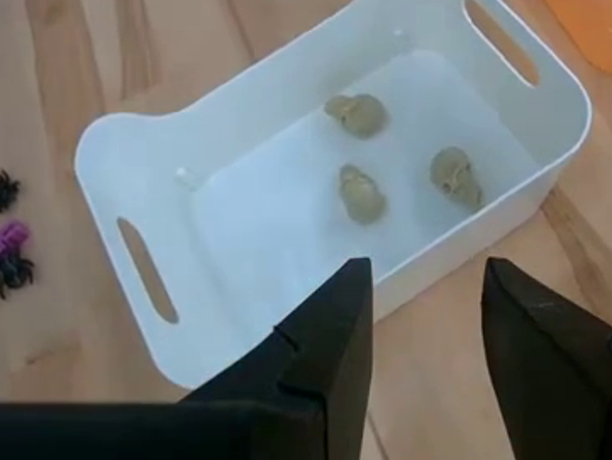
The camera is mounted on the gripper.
(1) If you measured straight from the spot at pixel (433, 418) to the spot at pixel (446, 391) with a ruler, what would you get?
Solution: 0.014 metres
(2) What's the extra depth of the spot at pixel (446, 77) beyond the spot at pixel (446, 391)?
Solution: 0.045 metres
(3) what depth is the spot at pixel (433, 418) at
Solution: 0.254 metres
(4) Give me the depth of the spot at pixel (231, 129).
Solution: 0.303 metres
(5) Compute the norm of the vector from the spot at pixel (122, 304) to the spot at pixel (395, 155).
Solution: 0.170 metres
(6) Is the spot at pixel (348, 226) in excess of 0.1 metres from the lens? True or false?
Solution: true
(7) What depth does the camera see the spot at pixel (395, 155) at?
Solution: 0.295 metres
(8) Tell me the distance from the camera to the spot at pixel (122, 304).
Solution: 0.321 metres
